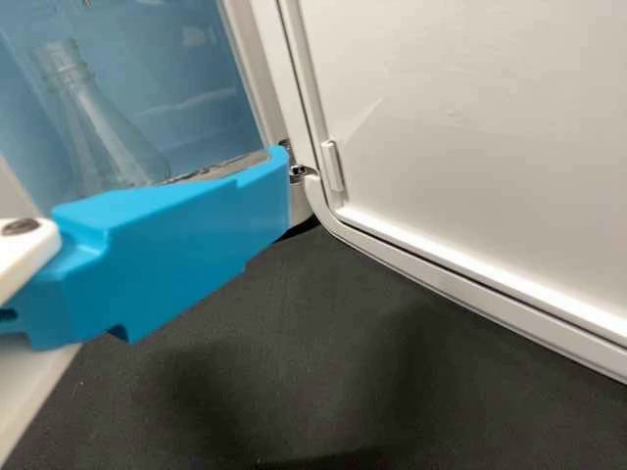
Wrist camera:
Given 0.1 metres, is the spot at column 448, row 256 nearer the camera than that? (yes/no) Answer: no
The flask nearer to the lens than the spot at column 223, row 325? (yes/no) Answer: no
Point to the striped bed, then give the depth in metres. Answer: not found
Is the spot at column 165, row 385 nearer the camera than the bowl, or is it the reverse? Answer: not found
